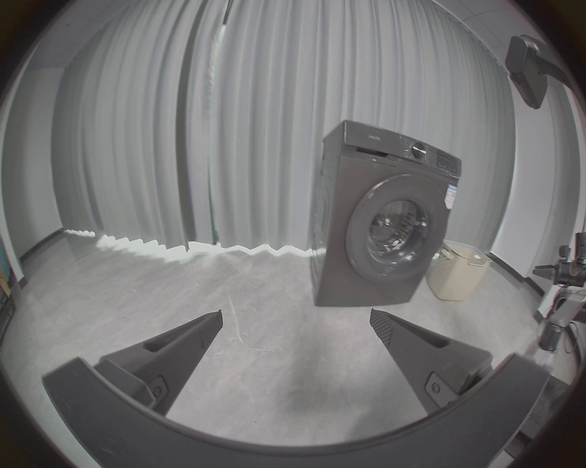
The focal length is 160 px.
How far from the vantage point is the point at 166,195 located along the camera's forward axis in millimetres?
846

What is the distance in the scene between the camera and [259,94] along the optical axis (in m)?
0.768

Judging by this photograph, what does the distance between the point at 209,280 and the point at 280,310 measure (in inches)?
19.26

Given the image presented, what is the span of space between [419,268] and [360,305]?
36.8 cm

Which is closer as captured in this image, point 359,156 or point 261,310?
point 359,156

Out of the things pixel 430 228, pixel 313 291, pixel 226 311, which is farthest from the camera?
pixel 313 291

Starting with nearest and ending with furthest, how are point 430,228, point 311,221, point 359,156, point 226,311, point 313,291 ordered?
point 359,156
point 430,228
point 226,311
point 313,291
point 311,221

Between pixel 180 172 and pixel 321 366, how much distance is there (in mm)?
1286

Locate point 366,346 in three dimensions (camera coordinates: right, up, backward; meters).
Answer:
(0.329, -0.502, -0.574)

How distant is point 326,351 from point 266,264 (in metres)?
0.691

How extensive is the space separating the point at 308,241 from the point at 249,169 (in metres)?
0.661

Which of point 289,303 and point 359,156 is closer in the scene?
point 359,156

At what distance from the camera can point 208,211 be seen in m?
1.044

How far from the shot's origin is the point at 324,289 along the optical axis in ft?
2.349

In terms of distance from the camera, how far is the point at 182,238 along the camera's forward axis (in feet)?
3.195

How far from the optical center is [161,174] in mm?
783

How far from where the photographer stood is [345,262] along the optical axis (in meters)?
0.651

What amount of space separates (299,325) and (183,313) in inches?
23.09

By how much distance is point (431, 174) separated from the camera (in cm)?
47.9

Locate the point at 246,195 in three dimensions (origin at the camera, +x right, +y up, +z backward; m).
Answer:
(-0.310, 0.260, -1.040)

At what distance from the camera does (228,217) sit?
1109 mm

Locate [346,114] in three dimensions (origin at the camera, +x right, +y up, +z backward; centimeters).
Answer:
(33.5, 73.6, -80.4)

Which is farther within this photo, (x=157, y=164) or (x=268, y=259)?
(x=268, y=259)
